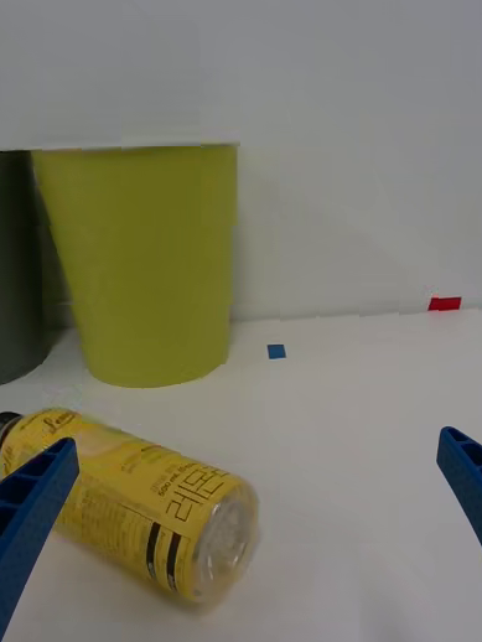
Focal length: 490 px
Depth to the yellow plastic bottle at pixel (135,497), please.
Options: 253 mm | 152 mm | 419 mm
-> 253 mm
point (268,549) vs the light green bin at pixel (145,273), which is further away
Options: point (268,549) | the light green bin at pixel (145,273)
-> the light green bin at pixel (145,273)
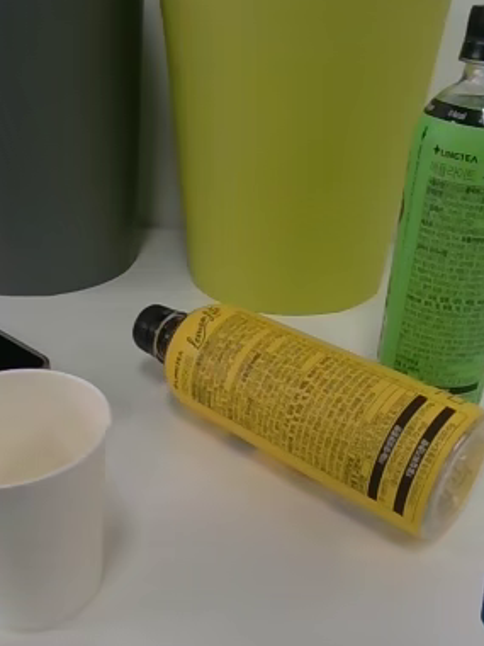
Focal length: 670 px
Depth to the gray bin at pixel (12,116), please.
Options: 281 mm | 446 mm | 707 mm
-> 446 mm
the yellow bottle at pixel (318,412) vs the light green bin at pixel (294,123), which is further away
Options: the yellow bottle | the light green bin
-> the light green bin
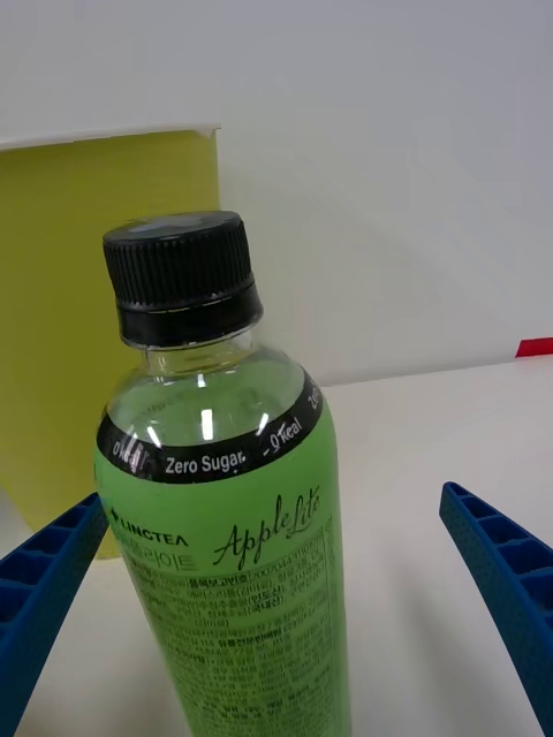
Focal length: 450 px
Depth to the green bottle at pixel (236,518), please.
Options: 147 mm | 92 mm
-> 92 mm
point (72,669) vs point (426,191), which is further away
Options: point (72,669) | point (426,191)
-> point (426,191)
